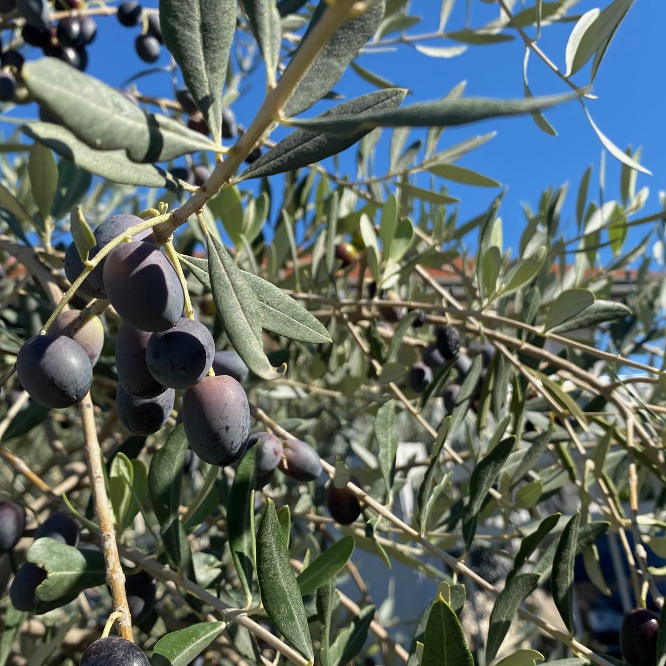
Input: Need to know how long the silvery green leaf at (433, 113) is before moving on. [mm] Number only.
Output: 53
